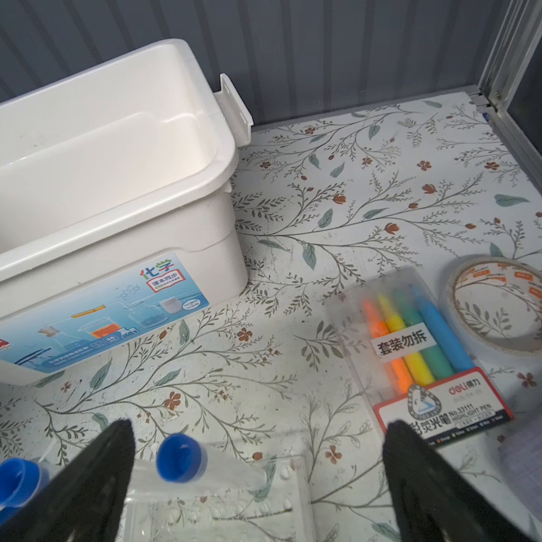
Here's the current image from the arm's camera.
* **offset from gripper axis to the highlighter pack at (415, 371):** Right 13.2 centimetres; down 10.0 centimetres
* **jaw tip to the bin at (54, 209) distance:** 41.4 centimetres
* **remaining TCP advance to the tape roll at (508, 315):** 16.3 centimetres
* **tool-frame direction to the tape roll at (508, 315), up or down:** Down
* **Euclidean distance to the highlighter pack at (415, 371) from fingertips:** 20.7 centimetres
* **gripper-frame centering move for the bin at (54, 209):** Left 26.0 centimetres; down 3.0 centimetres
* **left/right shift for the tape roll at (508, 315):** Right 23.0 centimetres
